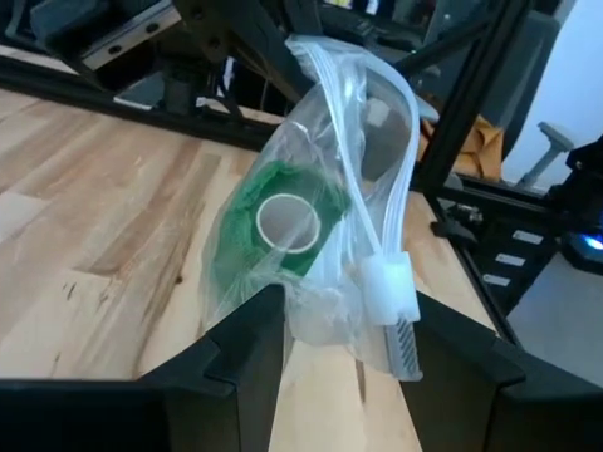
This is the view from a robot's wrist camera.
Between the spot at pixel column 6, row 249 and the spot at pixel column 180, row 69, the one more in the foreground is the spot at pixel column 6, row 249.
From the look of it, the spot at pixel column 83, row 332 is 246 mm from the camera.
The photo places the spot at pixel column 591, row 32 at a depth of 2387 mm.
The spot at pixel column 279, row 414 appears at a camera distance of 237 mm.
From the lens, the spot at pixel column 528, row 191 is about 653 mm away.
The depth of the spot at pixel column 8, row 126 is 438 mm.
